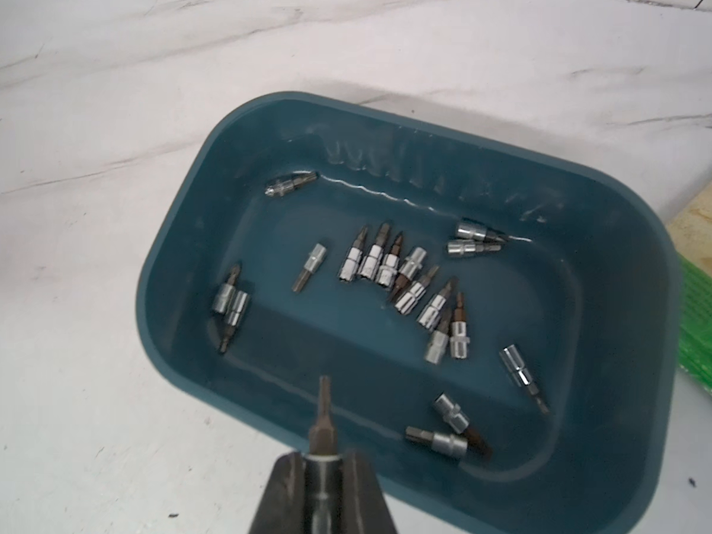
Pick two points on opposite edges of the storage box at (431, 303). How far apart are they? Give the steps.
Actual span ~ 24.8 cm
Opposite edges: (181, 186), (668, 415)
Apparent span = sqrt((668 - 181)**2 + (415 - 186)**2) = 538 px
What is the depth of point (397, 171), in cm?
26.0
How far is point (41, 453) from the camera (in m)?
0.25
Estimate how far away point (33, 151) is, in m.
0.33
